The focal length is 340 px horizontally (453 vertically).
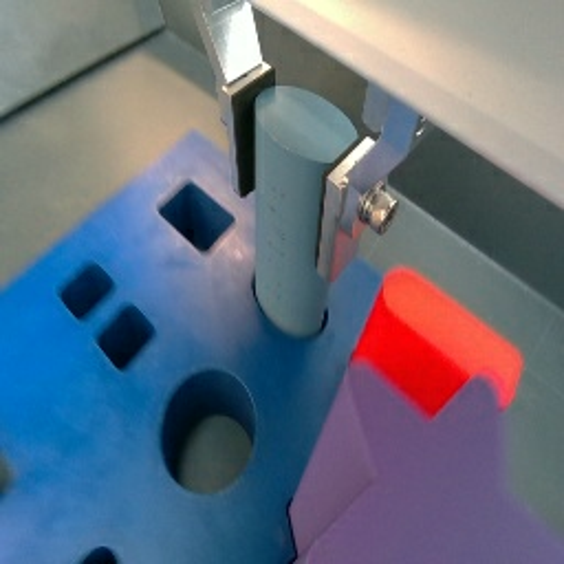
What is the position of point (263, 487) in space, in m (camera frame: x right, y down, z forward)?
(-0.005, 0.066, 0.146)

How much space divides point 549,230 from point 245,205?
0.221m

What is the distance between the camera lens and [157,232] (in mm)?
203

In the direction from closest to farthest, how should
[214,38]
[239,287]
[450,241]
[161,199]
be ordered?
1. [214,38]
2. [239,287]
3. [161,199]
4. [450,241]

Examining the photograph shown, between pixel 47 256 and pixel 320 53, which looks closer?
pixel 47 256

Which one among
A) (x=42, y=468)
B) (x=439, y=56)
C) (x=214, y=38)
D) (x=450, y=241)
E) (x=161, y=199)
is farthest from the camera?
(x=450, y=241)

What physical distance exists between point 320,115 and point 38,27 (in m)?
0.341

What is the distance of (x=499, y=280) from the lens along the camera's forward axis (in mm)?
269

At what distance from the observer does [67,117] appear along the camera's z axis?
0.320m

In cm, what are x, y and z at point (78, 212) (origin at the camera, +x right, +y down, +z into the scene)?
(-15.6, -4.1, 27.0)

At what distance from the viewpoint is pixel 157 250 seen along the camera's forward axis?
198 mm

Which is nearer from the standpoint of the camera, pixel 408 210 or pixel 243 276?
pixel 243 276

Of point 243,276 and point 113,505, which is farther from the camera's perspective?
point 243,276

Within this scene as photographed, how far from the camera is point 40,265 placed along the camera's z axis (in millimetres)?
187

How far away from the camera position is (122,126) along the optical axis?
0.320 m

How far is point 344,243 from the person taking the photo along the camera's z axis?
5.20 inches

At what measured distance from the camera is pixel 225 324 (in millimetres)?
179

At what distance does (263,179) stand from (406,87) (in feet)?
0.227

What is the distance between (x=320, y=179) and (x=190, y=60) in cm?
32.2

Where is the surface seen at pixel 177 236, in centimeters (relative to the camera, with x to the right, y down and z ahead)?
(-5.8, -2.0, 20.3)

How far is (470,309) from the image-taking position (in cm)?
25.5

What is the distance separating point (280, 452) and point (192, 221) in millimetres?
142

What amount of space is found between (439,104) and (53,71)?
38.6cm
